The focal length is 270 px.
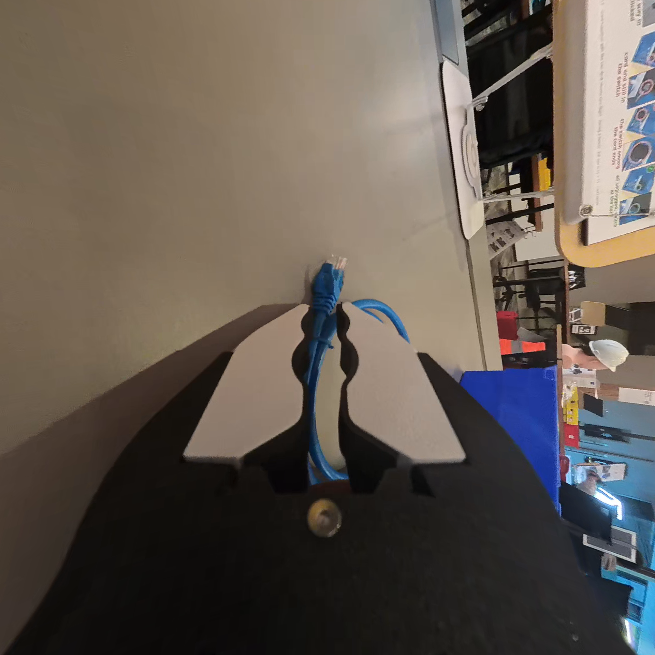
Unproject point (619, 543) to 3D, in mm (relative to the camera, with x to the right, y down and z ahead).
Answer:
(2345, 1741, 2211)

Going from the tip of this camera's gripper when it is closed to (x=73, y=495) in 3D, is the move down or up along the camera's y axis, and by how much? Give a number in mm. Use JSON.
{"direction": "down", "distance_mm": 57}

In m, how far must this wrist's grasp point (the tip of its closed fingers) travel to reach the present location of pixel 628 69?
0.40

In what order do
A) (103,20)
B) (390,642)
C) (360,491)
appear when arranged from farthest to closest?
(360,491) → (103,20) → (390,642)

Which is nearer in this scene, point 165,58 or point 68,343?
point 68,343

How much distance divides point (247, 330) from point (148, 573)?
8.8 centimetres

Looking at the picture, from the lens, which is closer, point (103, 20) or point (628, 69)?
point (103, 20)

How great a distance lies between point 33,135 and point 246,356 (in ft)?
0.27

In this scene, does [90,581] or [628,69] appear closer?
[90,581]

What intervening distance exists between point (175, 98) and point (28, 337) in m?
0.09

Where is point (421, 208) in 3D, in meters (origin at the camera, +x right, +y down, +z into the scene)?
(0.098, -0.123, 0.285)

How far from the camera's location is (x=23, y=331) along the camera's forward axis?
7.1 cm

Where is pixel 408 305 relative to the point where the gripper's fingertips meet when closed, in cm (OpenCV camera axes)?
(7.7, -1.1, 11.2)

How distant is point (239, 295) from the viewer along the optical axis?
119 mm

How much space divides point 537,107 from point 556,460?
169.7 centimetres

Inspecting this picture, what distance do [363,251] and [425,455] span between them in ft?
0.52

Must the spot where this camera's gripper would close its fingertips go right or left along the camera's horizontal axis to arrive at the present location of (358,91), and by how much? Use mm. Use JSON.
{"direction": "right", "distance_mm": 23}

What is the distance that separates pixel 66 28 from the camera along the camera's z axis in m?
0.08

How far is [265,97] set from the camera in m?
0.13

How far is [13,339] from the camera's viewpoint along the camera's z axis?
69 millimetres

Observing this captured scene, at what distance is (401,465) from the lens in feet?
0.21

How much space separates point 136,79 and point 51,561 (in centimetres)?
14.6

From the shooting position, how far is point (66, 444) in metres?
0.08

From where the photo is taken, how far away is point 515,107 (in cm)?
129.8

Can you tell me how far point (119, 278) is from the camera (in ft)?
0.28

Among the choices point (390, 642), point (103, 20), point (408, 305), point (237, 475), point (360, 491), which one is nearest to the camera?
point (390, 642)

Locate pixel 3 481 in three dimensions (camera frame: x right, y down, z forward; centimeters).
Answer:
(-8.0, 3.8, 6.8)
